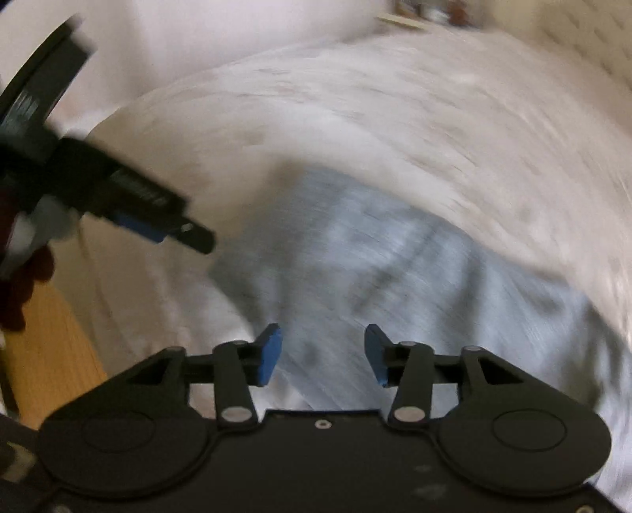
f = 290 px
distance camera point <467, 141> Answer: About 38.4cm.
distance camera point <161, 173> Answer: About 35.3cm.
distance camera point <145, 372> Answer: About 7.3cm.
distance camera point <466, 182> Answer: About 33.4cm.
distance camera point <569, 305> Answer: About 24.0cm.
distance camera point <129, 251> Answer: About 28.9cm.
